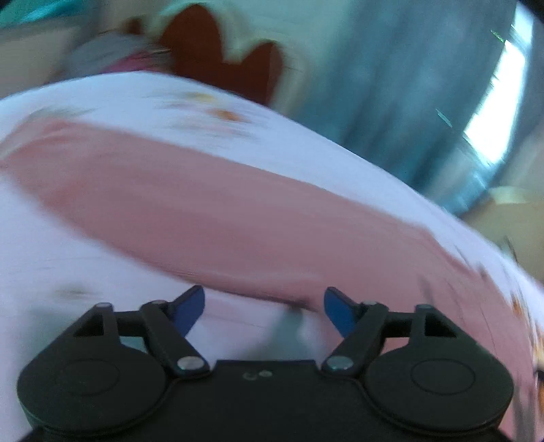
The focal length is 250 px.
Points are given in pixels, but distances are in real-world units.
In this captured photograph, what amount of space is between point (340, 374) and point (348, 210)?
0.271 m

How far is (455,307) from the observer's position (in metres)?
0.251

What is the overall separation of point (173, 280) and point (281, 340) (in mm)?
80

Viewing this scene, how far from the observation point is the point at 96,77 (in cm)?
36.0

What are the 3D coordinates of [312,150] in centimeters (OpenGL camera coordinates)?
(8.3, 14.8, -43.1)

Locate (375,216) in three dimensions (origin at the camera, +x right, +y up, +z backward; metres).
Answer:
(0.152, 0.023, -0.328)

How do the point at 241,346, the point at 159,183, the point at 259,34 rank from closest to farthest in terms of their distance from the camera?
the point at 241,346, the point at 159,183, the point at 259,34

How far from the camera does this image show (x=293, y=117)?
1.316m

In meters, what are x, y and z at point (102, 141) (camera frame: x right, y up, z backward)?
(-0.179, 0.100, -0.221)

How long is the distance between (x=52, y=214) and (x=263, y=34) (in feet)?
4.813

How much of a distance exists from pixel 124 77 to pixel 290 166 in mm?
420

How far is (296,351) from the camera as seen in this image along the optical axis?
0.151 metres

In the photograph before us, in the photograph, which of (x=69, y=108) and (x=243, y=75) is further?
(x=243, y=75)

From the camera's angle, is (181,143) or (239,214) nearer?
(239,214)

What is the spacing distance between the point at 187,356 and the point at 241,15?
1624 millimetres

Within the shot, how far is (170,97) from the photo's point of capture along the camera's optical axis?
15.38 inches

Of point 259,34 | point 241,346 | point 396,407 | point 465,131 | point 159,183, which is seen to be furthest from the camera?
point 259,34

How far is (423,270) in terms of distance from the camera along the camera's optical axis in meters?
0.279

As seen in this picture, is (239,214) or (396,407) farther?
(239,214)

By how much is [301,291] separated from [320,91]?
4.157ft

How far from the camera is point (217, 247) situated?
18.6 cm

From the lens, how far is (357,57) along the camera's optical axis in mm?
982

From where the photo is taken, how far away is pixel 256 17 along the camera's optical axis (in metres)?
1.049
